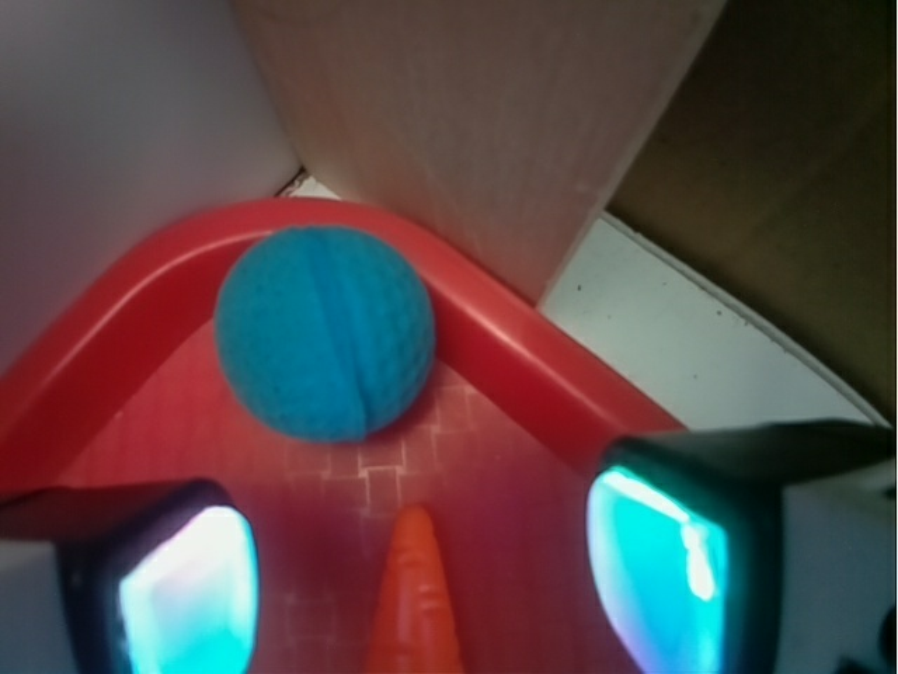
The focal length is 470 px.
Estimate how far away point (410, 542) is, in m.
0.083
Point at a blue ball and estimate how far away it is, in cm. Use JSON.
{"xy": [324, 333], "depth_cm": 6.8}
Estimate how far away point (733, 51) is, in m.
0.074
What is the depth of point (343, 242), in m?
0.074
